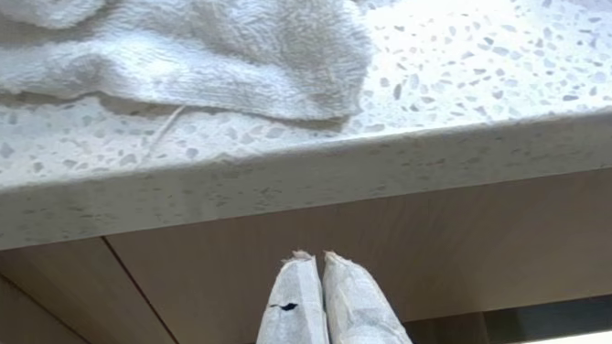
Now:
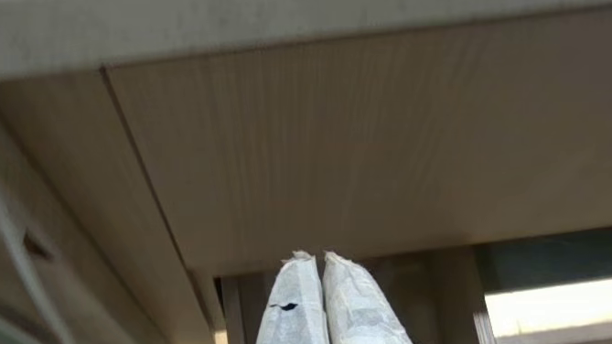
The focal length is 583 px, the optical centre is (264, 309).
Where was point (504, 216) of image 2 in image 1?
[519, 295]
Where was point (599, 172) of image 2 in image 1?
out of view
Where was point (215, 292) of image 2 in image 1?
out of view
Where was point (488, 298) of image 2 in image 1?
out of view
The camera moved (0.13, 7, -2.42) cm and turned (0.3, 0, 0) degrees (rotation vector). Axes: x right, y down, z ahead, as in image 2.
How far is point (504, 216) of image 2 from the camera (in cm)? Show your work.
In image 1: (519, 295)
Lens distortion: small
Corrected for the turn = (519, 295) rotated by (-0.3, 0, 0) degrees = (519, 298)
Parallax in y = 298 − 216 = 82 px
Pixels from centre = 298 − 309 = -11 px
Depth = (focal length × move down − pixels from centre × move ahead) ÷ parallax = (583 × 7 − (-11) × (-2.42)) ÷ 82 = (4081 − 26.62) ÷ 82 = 4054.38 ÷ 82 = 49.4 cm
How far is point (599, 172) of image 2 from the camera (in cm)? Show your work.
In image 1: out of view, so can't triangulate
Depth by eye ≈ 42.3 cm
